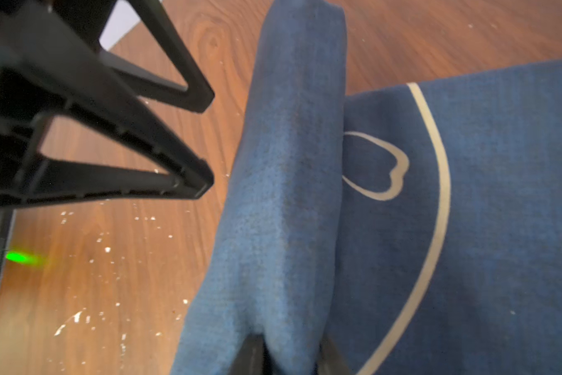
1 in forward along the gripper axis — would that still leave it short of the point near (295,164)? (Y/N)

Y

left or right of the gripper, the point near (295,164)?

Right, judging by the image.

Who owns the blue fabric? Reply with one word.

Unknown

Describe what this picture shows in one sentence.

A close-up of blue fabric with cream-coloured markings, bunched into a raised fold on a brown wood-grain surface with pale specks, with black gripper parts at the edges.

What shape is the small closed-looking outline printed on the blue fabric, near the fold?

Roughly a heart

